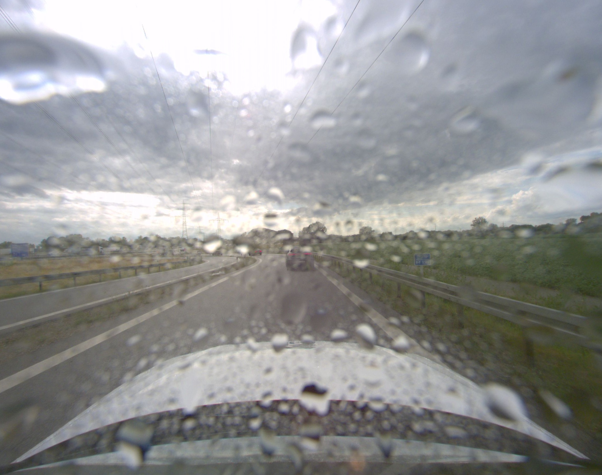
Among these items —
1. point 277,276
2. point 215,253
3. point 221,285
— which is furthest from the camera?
point 215,253

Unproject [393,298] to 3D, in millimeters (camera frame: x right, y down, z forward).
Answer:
(2563, 1691, 7212)

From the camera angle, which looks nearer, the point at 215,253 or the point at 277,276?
the point at 277,276

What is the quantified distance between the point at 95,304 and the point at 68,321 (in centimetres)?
199

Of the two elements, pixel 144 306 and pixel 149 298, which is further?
pixel 149 298

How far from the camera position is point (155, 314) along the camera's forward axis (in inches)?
224

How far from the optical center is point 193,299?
7.27m

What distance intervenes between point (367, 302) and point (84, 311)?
708 centimetres

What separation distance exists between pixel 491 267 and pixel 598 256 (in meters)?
21.4

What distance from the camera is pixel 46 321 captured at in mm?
5817

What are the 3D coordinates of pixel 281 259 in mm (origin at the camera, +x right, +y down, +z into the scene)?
(-1234, 1320, 15443)

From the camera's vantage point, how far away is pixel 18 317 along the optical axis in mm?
6057

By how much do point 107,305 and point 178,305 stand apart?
8.53 feet

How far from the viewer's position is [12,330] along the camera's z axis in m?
5.17

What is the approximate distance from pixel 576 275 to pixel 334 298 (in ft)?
68.4

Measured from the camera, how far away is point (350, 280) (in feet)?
35.4

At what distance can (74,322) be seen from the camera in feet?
18.0

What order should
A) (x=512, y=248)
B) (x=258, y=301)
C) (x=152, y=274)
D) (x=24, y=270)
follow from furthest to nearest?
(x=512, y=248), (x=24, y=270), (x=152, y=274), (x=258, y=301)

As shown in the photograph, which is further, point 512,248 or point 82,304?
point 512,248

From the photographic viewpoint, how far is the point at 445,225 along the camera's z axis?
7.39m

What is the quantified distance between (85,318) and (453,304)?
7675mm

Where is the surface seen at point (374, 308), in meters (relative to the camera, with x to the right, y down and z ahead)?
(1.71, 1.66, 6.05)

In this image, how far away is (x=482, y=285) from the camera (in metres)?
16.0
